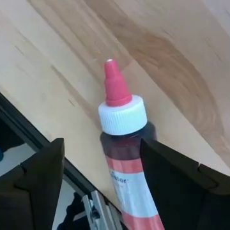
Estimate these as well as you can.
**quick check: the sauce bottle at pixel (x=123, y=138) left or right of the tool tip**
Right, that's it.

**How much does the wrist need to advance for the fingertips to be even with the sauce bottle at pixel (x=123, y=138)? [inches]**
0.4in forward.

